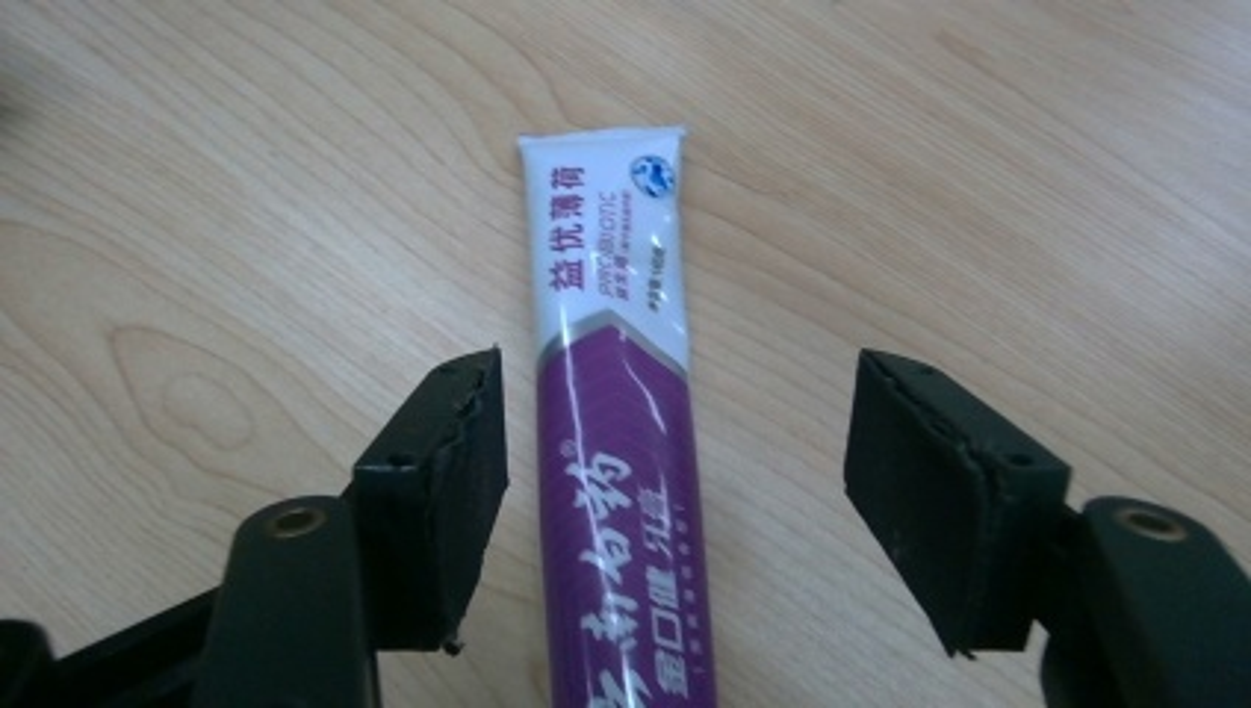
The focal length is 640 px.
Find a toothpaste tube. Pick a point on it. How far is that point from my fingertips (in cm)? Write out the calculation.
Where the fingertips would meet: at (675, 391), depth ≈ 11.2 cm
Toothpaste tube: at (618, 485), depth ≈ 12.6 cm
Ahead = object depth − fingertip depth = 12.6 − 11.2 = 1.4 cm
Right of the fingertips ≈ -1.0 cm
Down from the fingertips ≈ 1.9 cm
Straight-line distance = √(ahead² + right² + down²) = √(1.4² + (-1.0)² + 1.9²) = 2.6 cm
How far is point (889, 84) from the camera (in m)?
0.201
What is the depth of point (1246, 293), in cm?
18.3
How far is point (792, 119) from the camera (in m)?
0.192
